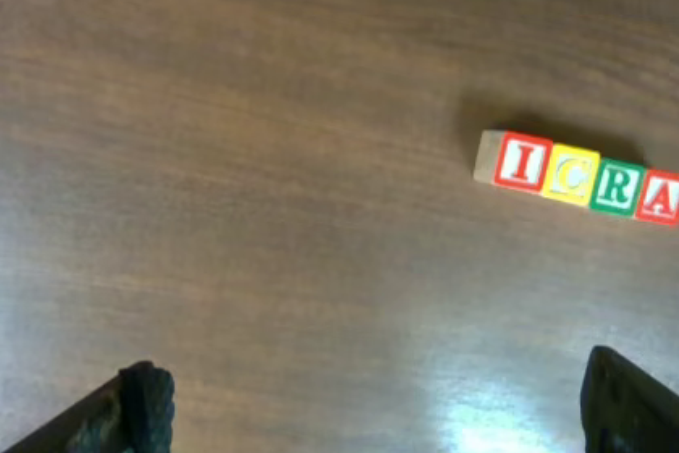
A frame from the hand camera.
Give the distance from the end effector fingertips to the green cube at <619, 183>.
around 0.257 meters
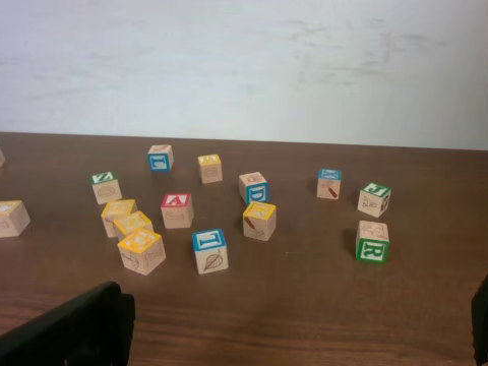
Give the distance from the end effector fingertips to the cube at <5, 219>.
around 0.409 meters
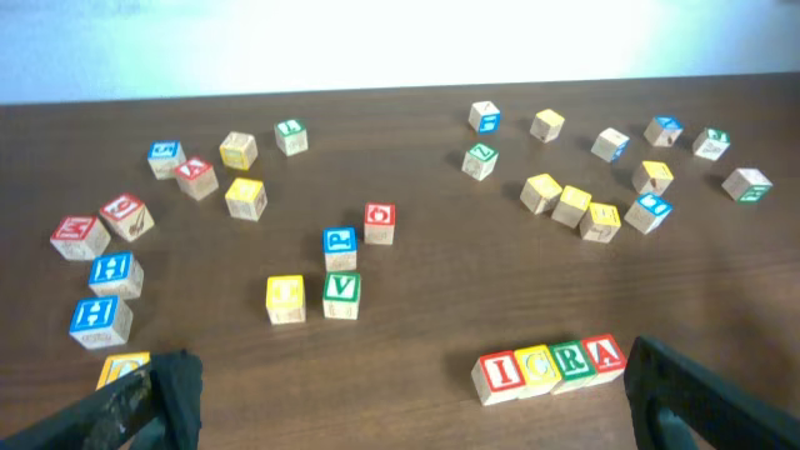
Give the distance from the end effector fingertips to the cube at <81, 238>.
around 0.401 meters
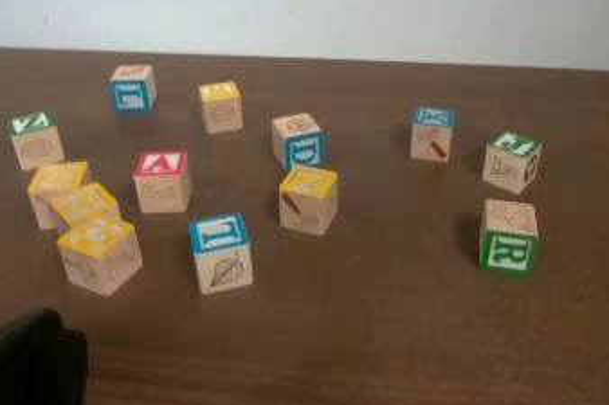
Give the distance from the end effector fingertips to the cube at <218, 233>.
around 0.248 meters
